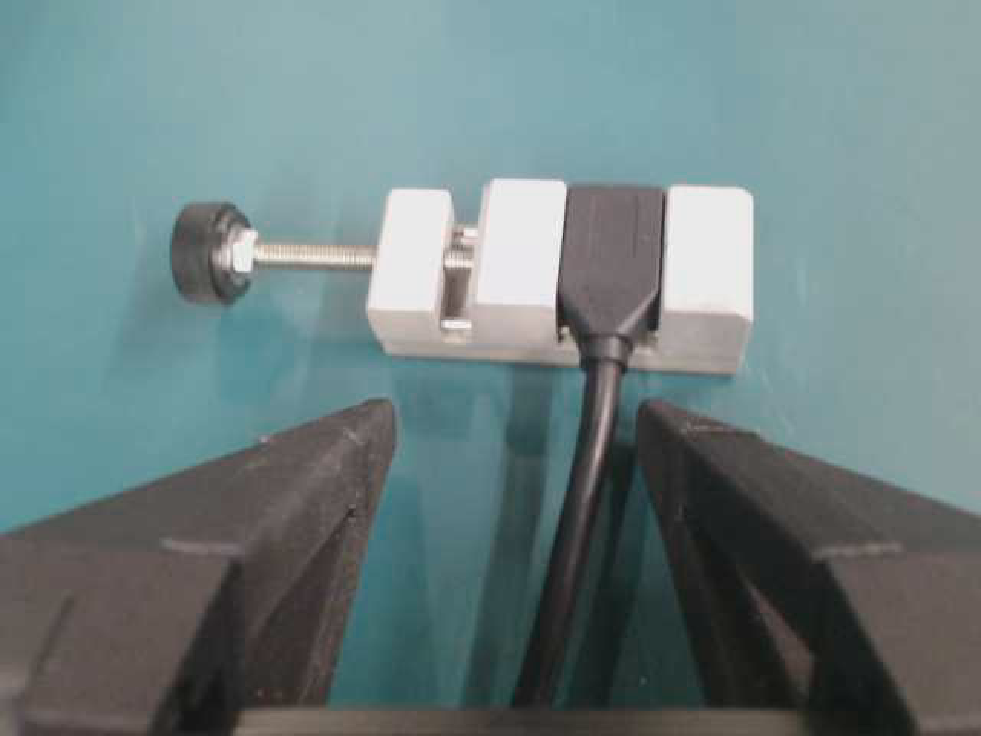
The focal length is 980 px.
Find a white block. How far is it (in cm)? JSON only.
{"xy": [417, 229], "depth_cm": 15.6}
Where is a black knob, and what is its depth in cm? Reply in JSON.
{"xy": [209, 226], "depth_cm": 15.6}
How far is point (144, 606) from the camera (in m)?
0.07
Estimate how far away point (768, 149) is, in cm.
18.2
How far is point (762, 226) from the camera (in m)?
0.17
